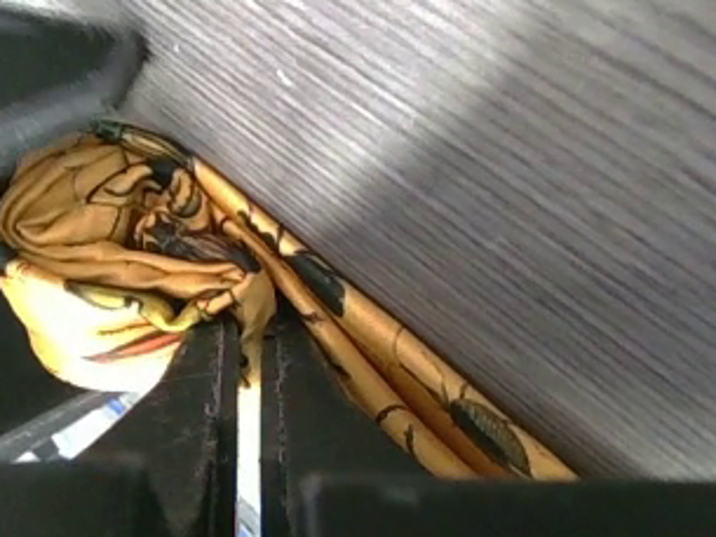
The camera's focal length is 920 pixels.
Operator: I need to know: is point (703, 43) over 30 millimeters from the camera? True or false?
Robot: true
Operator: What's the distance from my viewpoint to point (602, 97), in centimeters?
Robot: around 7.3 centimeters
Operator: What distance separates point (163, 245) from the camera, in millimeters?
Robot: around 137 millimeters
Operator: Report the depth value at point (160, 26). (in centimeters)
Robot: around 12.1 centimeters
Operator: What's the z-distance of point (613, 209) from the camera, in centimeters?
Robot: around 8.1 centimeters
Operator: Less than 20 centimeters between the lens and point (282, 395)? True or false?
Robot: true
